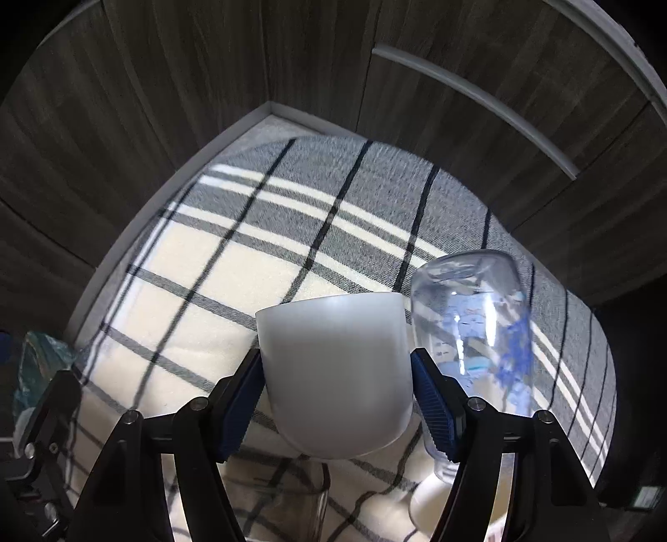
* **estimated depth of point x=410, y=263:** 17.9 centimeters
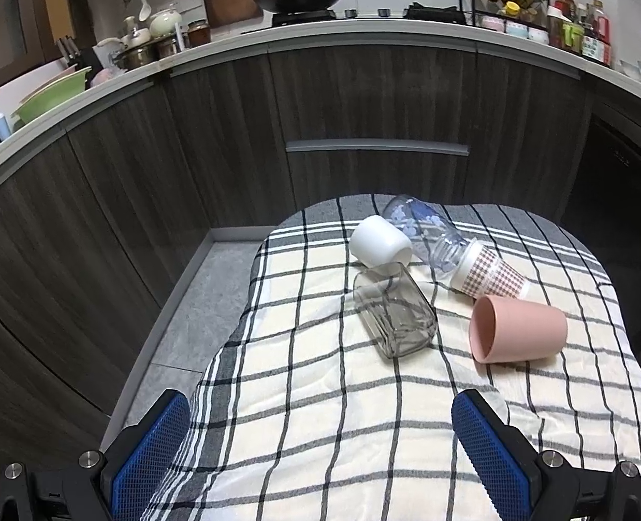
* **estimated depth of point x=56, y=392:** 50.3 centimeters
